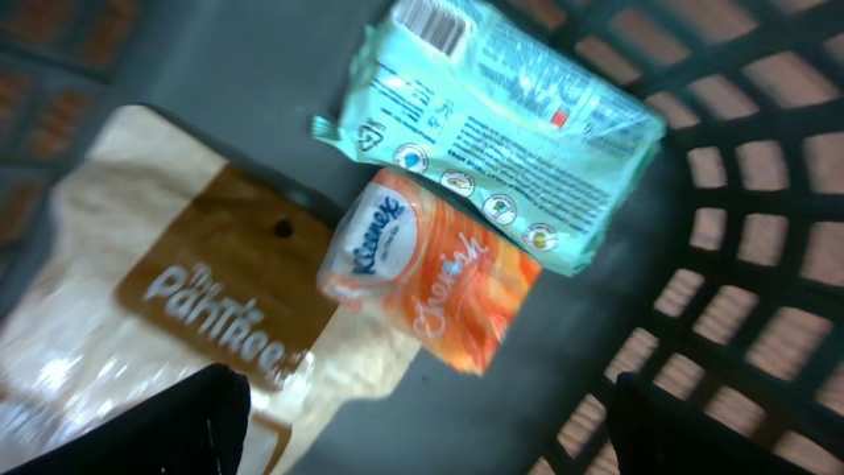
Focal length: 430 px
Query: Does the teal packet located at <476, 111> lie closer than 4.8 centimetres to the tips of the claw? (Y/N)
Result: N
